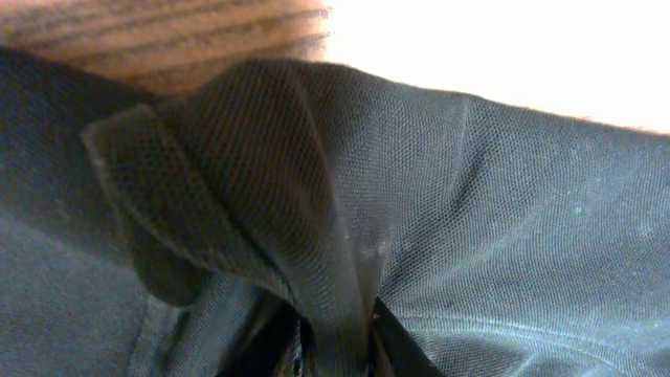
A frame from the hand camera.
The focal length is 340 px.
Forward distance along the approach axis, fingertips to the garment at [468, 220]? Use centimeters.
2
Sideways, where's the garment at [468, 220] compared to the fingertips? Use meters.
right: 0.04
